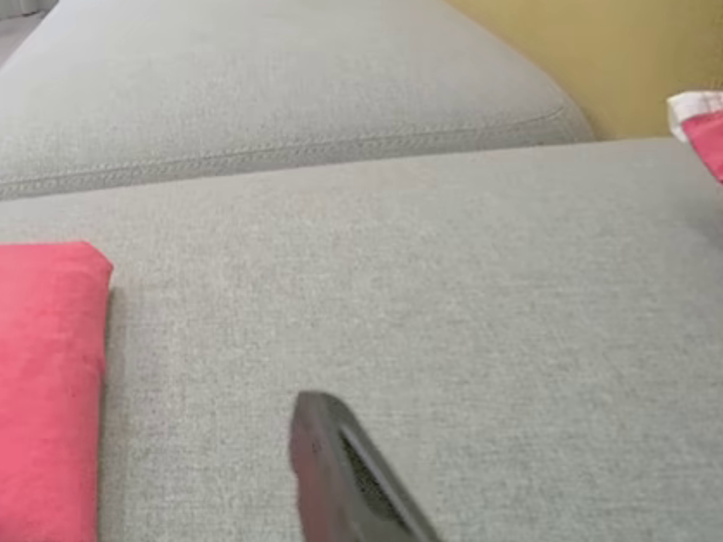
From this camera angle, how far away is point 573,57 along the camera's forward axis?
80.5 cm

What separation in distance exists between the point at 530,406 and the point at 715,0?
0.460 meters

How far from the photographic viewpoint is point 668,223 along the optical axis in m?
0.387

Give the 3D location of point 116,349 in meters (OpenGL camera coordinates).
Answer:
(-0.085, -0.027, -0.293)

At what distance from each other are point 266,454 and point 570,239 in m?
0.176

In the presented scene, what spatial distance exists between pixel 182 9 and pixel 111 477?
2.807 ft

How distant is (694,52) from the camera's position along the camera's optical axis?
0.662 meters

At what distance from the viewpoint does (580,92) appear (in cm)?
79.1

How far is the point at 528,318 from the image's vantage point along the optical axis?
31.5cm

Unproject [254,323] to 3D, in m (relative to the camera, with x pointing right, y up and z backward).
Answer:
(-0.038, -0.019, -0.309)

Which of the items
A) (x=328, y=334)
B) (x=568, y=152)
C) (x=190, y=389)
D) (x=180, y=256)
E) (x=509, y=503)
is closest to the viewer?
(x=509, y=503)

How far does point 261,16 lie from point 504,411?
0.742m

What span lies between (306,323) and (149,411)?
2.76 inches

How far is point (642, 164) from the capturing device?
46.5 centimetres

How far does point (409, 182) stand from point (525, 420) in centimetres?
20.7

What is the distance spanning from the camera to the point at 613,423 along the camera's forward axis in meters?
0.267

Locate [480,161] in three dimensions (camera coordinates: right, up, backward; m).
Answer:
(0.057, 0.055, -0.481)

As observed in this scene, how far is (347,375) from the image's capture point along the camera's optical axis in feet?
0.925

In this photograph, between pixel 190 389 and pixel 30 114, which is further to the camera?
pixel 30 114

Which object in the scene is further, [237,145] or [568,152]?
[237,145]

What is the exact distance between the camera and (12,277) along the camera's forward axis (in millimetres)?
275

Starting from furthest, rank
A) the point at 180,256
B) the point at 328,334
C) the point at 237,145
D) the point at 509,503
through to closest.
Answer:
the point at 237,145
the point at 180,256
the point at 328,334
the point at 509,503

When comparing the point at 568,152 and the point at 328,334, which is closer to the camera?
the point at 328,334
